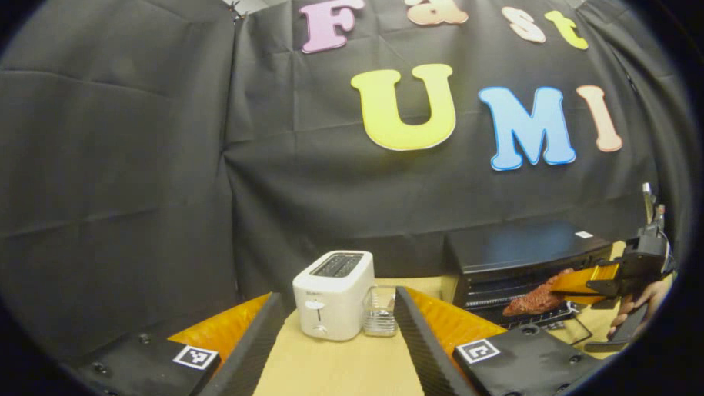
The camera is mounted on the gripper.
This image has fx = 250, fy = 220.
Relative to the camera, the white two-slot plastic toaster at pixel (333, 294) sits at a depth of 0.444 metres.
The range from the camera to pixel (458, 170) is 0.737 metres.
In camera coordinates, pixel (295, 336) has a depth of 0.507 metres.
